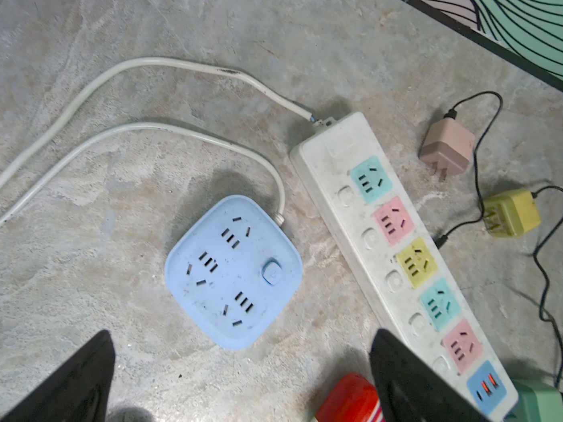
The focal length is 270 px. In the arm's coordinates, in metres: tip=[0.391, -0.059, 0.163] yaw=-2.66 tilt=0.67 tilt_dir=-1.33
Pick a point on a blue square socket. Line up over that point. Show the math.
Blue square socket: pixel (232, 271)
Going straight down, the gripper lands at: (213, 283)
Gap right in the picture: about 0.016 m
Gap up in the picture: about 0.007 m
Picture right, in the arm's axes = (cos(yaw), sin(yaw)) = (cos(-2.66), sin(-2.66)) = (-0.886, -0.463)
Picture up, in the arm's axes = (-sin(yaw), cos(yaw)) = (0.463, -0.886)
Move = gap right * picture right + gap up * picture up = 0.016 * (-0.886, -0.463) + 0.007 * (0.463, -0.886) = (-0.011, -0.014) m
Target = tip + move = (0.391, -0.059) + (-0.011, -0.014) = (0.380, -0.073) m
Length of the move = sqrt((-0.011)^2 + (-0.014)^2) = 0.018 m
Lined up already (within 0.02 m)? 0.018 < 0.02, so yes
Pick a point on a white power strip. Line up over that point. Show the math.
White power strip: pixel (399, 258)
Going straight down, the gripper lands at: (213, 283)
Gap right in the picture: about 0.174 m
Gap up in the picture: about 0.014 m
Picture right, in the arm's axes = (cos(yaw), sin(yaw)) = (cos(-2.66), sin(-2.66)) = (-0.886, -0.463)
Picture up, in the arm's axes = (-sin(yaw), cos(yaw)) = (0.463, -0.886)
Move = gap right * picture right + gap up * picture up = 0.174 * (-0.886, -0.463) + 0.014 * (0.463, -0.886) = (-0.148, -0.093) m
Target = tip + move = (0.391, -0.059) + (-0.148, -0.093) = (0.243, -0.152) m
Length of the move = sqrt((-0.148)^2 + (-0.093)^2) = 0.175 m
Lined up already (within 0.02 m)? 0.175 >= 0.02, so no
